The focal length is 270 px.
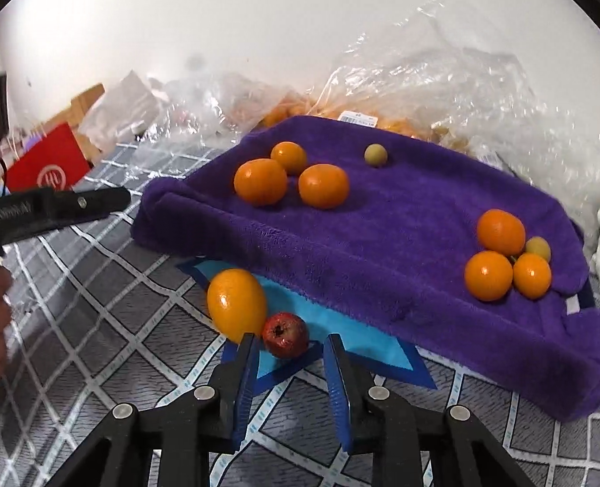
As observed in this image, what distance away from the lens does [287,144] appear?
245 mm

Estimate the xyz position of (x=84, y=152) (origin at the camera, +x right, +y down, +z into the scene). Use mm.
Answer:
(-618, -288, 580)

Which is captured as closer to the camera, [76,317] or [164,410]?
[164,410]

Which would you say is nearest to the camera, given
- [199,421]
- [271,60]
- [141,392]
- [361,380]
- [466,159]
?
[199,421]

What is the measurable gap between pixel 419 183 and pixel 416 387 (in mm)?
197

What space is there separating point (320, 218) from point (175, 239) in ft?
0.359

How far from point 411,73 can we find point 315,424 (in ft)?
1.332

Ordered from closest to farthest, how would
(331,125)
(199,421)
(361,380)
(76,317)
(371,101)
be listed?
(199,421) < (361,380) < (76,317) < (331,125) < (371,101)

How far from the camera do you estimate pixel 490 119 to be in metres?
0.264

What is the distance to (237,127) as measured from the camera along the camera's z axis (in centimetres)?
31.0

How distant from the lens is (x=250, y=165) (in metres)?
0.205

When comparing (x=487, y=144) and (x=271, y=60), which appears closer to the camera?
(x=487, y=144)

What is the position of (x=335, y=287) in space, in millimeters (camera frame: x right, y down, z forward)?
(18, 23, 139)

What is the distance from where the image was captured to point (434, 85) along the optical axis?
0.966 ft

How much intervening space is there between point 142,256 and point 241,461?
0.535 feet

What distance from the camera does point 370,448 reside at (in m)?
0.059

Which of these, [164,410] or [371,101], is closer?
[164,410]

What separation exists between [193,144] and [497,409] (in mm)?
400

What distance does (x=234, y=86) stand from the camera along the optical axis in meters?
0.348

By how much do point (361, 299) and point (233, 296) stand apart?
6.4 cm

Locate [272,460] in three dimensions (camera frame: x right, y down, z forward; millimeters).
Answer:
(-11, 94, 91)

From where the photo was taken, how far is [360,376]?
0.083 meters

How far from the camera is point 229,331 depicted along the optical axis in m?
0.129
